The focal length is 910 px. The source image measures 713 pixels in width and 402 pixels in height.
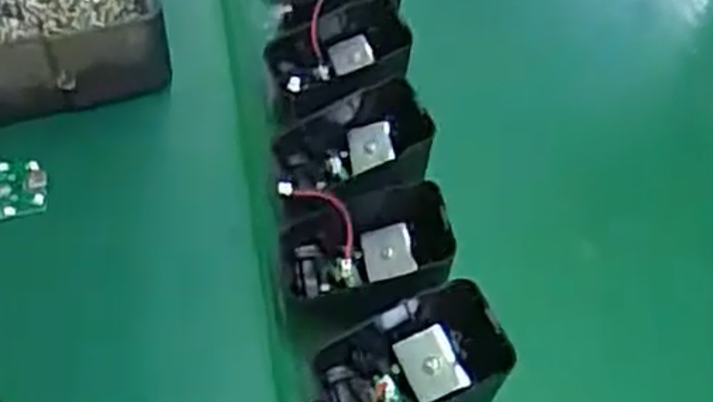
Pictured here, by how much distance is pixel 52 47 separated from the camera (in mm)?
411

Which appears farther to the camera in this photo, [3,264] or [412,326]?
[3,264]

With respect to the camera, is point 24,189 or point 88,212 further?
point 88,212

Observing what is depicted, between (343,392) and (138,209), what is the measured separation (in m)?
0.185

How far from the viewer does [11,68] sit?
1.350 feet

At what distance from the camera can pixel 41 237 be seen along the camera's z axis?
47.9cm

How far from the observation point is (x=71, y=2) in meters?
0.475

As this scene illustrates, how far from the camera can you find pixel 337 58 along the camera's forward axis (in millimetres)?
467

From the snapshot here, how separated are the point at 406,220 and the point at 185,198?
0.478 feet

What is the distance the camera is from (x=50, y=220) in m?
0.474

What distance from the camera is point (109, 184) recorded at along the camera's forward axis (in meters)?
0.470

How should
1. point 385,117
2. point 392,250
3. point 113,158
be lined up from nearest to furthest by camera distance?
point 392,250 < point 385,117 < point 113,158

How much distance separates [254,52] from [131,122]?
0.080m

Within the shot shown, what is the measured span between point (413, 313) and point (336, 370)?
0.037 metres

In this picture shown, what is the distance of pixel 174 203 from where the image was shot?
47.7cm

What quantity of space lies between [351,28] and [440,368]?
0.196m

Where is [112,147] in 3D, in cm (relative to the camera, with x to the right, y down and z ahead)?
(-12.5, -2.7, 46.4)

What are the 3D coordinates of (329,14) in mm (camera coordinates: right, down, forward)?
(-14, -94, 463)

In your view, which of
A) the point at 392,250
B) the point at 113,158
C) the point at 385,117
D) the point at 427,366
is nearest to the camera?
the point at 427,366

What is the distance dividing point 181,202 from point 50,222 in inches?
2.75

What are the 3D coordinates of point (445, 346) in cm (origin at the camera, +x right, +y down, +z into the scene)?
(3.4, 5.5, 34.4)

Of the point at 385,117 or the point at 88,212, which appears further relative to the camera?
the point at 88,212

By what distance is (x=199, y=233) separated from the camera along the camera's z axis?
19.07 inches
